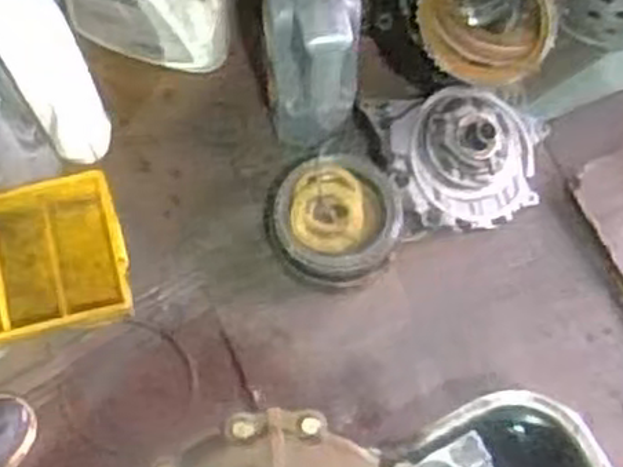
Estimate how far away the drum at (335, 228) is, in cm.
132.9
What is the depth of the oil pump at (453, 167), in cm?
134.5
